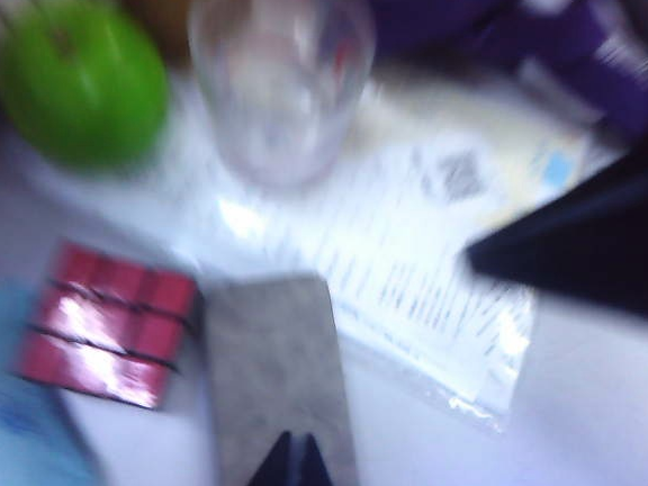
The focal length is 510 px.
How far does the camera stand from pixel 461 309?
0.996ft

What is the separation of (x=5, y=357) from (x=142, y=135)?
122 mm

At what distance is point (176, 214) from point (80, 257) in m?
0.07

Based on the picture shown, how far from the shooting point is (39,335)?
22.0 centimetres

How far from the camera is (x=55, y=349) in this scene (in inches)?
8.63

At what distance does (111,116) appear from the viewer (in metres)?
0.25

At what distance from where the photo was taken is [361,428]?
28.1 centimetres

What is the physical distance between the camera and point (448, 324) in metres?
0.30

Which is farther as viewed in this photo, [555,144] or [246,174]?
[555,144]

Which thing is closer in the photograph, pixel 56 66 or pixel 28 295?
pixel 56 66

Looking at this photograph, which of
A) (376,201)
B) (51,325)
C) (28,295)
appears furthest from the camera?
(376,201)

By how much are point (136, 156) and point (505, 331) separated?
0.23m

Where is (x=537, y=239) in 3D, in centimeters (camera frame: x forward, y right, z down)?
(13.4, 5.7, -0.1)

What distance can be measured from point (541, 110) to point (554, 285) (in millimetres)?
256

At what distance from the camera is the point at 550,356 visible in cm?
30.9

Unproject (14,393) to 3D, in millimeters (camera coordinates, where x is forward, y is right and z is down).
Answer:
(237, -139, 67)

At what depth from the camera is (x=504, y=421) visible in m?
0.29

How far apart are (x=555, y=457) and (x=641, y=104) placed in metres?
0.23

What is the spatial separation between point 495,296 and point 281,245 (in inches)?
5.27

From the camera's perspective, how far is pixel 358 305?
11.59 inches

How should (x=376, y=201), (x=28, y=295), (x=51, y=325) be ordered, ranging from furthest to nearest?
(x=376, y=201) → (x=28, y=295) → (x=51, y=325)

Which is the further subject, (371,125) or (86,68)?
(371,125)

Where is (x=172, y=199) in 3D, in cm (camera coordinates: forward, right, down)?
(29.5, -8.6, -2.5)
